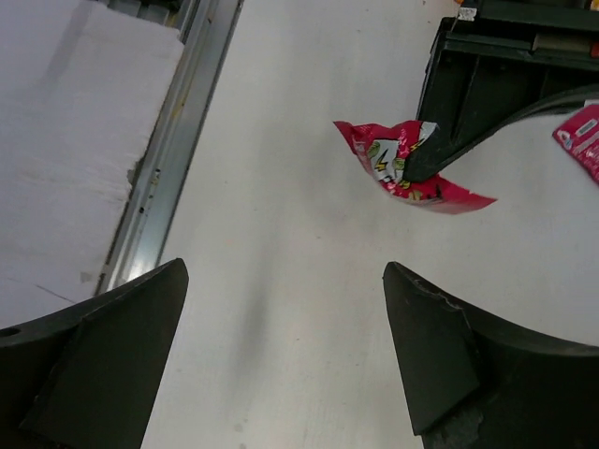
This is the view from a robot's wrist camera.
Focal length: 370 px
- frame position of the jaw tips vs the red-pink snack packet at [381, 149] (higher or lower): lower
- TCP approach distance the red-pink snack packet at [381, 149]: 108 millimeters
